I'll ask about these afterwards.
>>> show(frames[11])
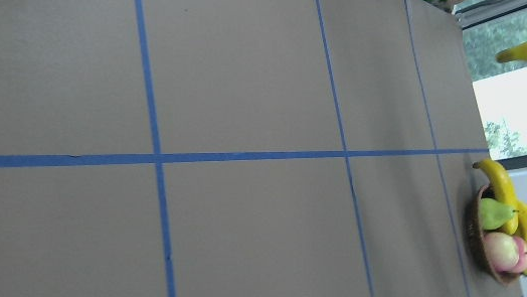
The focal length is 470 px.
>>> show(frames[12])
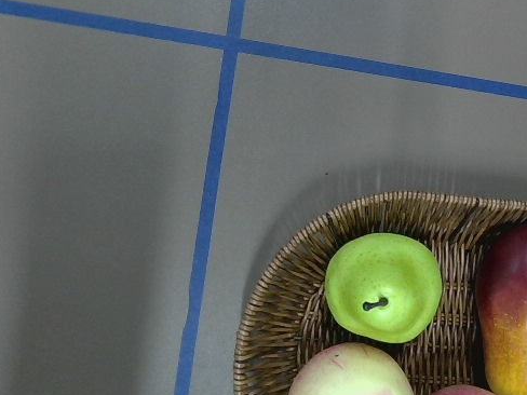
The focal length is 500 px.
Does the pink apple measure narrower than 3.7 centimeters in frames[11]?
No.
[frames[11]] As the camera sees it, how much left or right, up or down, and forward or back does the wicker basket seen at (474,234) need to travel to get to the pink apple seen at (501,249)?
4.1 centimeters right, then 2.5 centimeters down, then 3.4 centimeters back.
